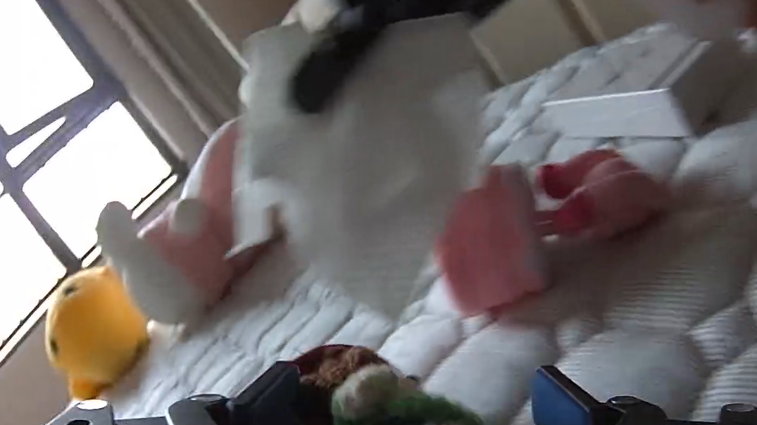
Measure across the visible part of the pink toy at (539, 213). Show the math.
Real size ≈ 9.8 cm
Edges: (444, 276), (623, 158)
Apparent size = √((623 − 444)² + (276 − 158)²) = 214 px
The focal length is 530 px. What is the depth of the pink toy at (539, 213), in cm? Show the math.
Distance from the camera = focal length × real size ÷ apparent size = 530 × 9.8 ÷ 214 = 24.3 cm
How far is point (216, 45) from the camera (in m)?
2.035
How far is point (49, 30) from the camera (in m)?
1.806
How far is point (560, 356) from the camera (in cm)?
19.5
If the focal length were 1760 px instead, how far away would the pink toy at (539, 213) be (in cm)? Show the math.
Distance from the camera = focal length × real size ÷ apparent size = 1760 × 9.8 ÷ 214 = 80.6 cm
